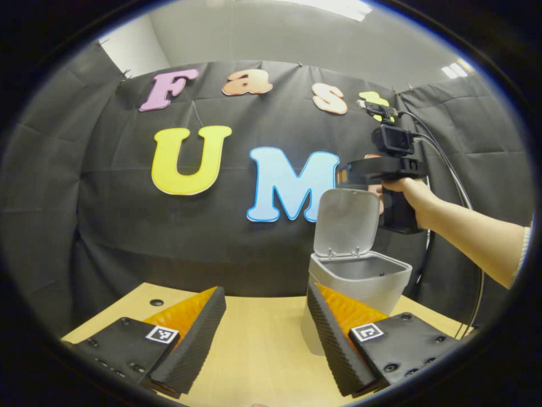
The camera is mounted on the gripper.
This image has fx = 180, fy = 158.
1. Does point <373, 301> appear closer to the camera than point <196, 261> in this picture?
yep
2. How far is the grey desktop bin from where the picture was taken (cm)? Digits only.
28.9
